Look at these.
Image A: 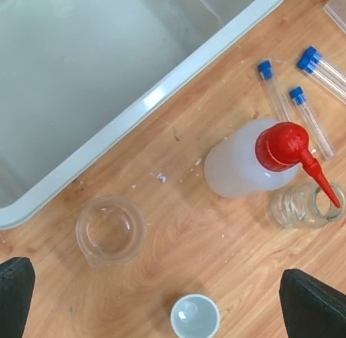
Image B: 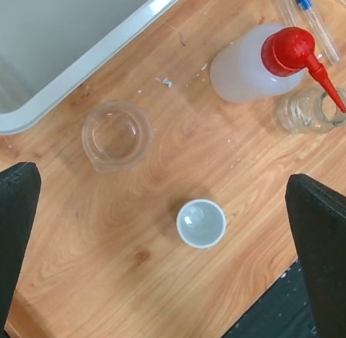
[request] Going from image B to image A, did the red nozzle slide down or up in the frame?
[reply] Down.
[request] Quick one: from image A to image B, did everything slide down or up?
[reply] Up.
